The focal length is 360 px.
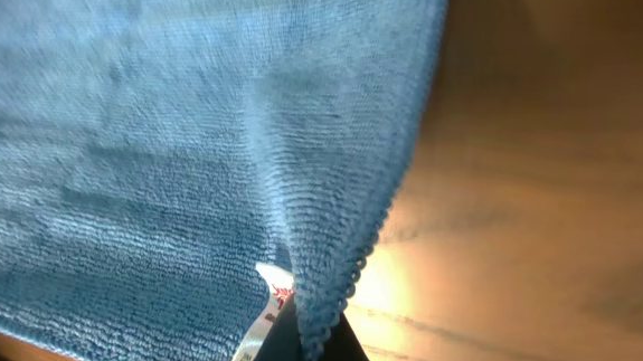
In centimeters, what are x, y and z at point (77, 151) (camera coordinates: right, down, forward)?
(-12.9, -1.5, 18.5)

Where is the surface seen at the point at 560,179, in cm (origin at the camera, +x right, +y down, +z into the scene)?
(8.8, 0.0, 13.7)

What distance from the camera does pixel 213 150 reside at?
165 millimetres

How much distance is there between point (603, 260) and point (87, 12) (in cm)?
25.8

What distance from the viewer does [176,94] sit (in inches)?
6.78

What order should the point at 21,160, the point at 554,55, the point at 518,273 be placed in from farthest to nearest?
the point at 21,160 → the point at 518,273 → the point at 554,55

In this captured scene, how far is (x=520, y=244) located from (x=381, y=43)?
0.314ft

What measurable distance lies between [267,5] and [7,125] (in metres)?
0.173

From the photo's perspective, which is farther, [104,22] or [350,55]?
[104,22]

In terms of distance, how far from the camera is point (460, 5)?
0.133 meters

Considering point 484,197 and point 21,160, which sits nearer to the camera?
point 484,197

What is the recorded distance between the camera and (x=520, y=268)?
5.85 inches

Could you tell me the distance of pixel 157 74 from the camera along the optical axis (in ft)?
0.573

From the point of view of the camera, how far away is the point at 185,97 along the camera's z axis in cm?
17.1

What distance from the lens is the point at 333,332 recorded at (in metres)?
0.071

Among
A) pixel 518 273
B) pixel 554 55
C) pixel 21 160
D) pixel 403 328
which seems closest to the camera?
pixel 554 55

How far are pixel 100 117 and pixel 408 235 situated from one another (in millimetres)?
166

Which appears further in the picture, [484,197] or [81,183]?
[81,183]

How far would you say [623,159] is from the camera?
0.129 m

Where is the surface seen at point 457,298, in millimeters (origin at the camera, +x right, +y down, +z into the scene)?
(59, 52, 160)

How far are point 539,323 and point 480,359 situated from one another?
3.1 centimetres

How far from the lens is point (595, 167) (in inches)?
5.21

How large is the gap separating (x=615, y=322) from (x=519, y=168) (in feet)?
0.230
